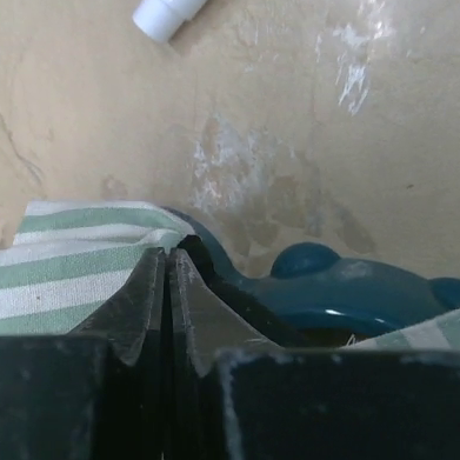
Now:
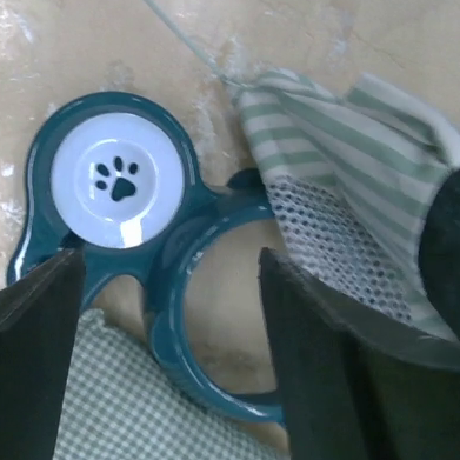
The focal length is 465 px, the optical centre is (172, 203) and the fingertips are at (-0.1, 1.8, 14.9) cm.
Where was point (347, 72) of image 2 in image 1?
[379, 106]
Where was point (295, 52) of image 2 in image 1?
[296, 105]
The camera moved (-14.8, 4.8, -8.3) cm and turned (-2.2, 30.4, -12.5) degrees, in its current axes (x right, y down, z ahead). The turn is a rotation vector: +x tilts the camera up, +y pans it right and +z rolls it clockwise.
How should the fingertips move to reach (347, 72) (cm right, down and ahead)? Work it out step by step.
In image 1: (379, 106)
Lens distortion: small
Without the rotation = (379, 106) rotated by (2.2, -30.4, 12.5) degrees = (138, 114)
Disparity in x = 138 - 347 = -209 px
Pixels from centre = 138 - 172 = -34 px
Depth = (focal length × move right - pixels from centre × move ahead) / disparity = (465 × (-14.8) - (-34) × (-8.3)) / (-209) = (-6882 - 282.2) / (-209) = -7164.2 / (-209) = 34.3 cm
Right of the camera ≈ 13.0 cm
Down from the camera ≈ -9.8 cm
From the fingertips = (right, down, depth) - fingertips = (13.0, -9.8, 34.3) - (-0.1, 1.8, 14.9) = (13.1, -11.6, 19.4) cm
Between the fingers? no
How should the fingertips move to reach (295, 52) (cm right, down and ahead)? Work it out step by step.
In image 1: (296, 105)
Lens distortion: small
Without the rotation = (296, 105) rotated by (2.2, -30.4, 12.5) degrees = (66, 89)
Disparity in x = 66 - 295 = -229 px
Pixels from centre = 66 - 172 = -106 px
Depth = (focal length × move right - pixels from centre × move ahead) / disparity = (465 × (-14.8) - (-106) × (-8.3)) / (-229) = (-6882 - 879.8) / (-229) = -7761.8 / (-229) = 33.9 cm
Right of the camera = (x - centre x) × depth / focal length = (295 - 172) × 33.9 / 465 = 9.0 cm
Down from the camera = (y - centre y) × depth / focal length = (52 - 203) × 33.9 / 465 = -11.0 cm
From the fingertips = (right, down, depth) - fingertips = (9.0, -11.0, 33.9) - (-0.1, 1.8, 14.9) = (9.1, -12.8, 19.0) cm
Between the fingers? no
